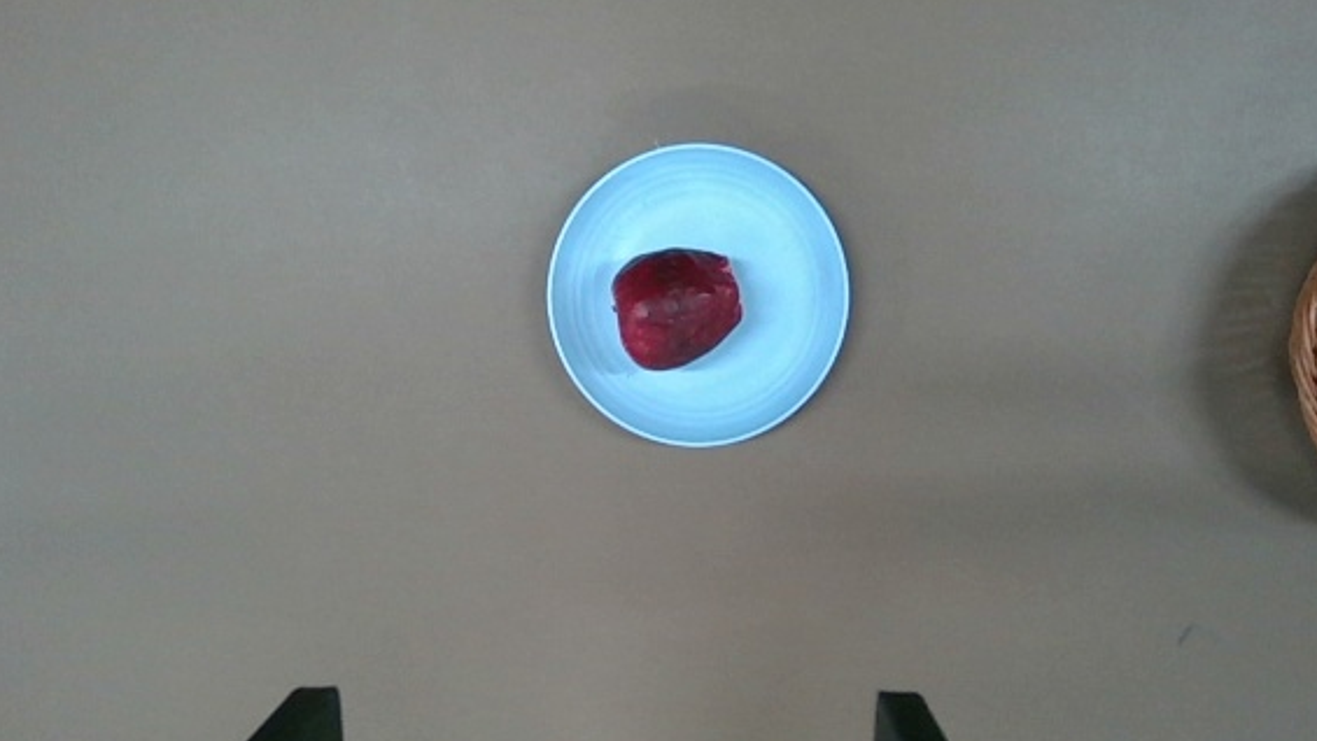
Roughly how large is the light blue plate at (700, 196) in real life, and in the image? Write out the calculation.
Real span ≈ 19.8 cm
Edges: (698, 145), (698, 446)
Apparent span = 446 - 145 = 301 px
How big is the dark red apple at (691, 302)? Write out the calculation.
Real span ≈ 7.5 cm
Edges: (619, 321), (736, 292)
Apparent span = √((736 - 619)² + (321 - 292)²) = 121 px
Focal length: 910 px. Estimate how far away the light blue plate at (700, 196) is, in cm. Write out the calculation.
Distance = focal length × real span / apparent span = 910 × 19.8 / 301 = 59.9 cm
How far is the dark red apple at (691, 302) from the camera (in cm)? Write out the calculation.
Distance = focal length × real span / apparent span = 910 × 7.5 / 121 = 56.4 cm
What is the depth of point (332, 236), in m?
0.630
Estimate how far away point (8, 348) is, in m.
0.659
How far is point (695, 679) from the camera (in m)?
0.661
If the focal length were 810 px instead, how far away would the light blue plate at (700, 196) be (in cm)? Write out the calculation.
Distance = focal length × real span / apparent span = 810 × 19.8 / 301 = 53.3 cm
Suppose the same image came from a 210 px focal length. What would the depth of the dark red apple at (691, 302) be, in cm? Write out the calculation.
Distance = focal length × real span / apparent span = 210 × 7.5 / 121 = 13.0 cm
